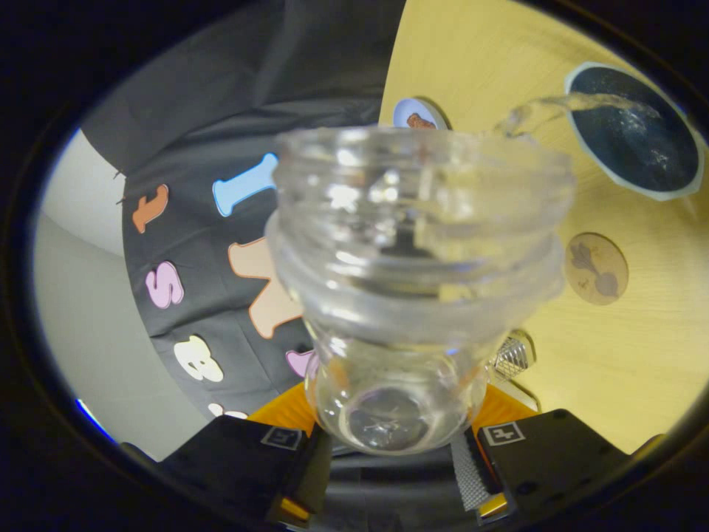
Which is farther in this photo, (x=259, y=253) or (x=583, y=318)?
(x=259, y=253)

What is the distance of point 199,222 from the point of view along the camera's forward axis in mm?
785

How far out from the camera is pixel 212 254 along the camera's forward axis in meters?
0.769

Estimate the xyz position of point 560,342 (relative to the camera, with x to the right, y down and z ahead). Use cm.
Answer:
(28.7, 12.5, 23.3)

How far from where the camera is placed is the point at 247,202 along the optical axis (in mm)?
778

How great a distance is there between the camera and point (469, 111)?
24.0 cm

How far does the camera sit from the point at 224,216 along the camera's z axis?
2.563 feet

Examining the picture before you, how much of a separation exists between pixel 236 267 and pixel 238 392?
54.0 centimetres

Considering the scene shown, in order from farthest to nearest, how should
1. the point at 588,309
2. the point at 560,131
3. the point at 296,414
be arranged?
the point at 588,309 > the point at 560,131 > the point at 296,414

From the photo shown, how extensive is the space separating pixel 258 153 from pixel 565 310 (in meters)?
1.013

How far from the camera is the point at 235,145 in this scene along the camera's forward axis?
0.780 m

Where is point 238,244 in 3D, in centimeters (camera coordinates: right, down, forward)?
(-40.5, -8.8, 76.9)

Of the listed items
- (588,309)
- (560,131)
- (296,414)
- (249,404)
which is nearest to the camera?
(296,414)

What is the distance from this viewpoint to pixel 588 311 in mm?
178

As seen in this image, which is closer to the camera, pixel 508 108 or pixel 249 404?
pixel 508 108

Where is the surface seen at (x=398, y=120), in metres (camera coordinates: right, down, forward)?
(0.073, -0.335, 0.397)

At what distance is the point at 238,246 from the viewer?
76.7 centimetres

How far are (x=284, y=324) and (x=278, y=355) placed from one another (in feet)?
0.424

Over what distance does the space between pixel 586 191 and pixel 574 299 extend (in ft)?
0.498

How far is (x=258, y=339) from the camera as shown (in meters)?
0.737

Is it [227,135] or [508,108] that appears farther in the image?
[227,135]

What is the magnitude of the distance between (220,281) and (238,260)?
0.109 m

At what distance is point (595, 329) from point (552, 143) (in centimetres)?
24.9
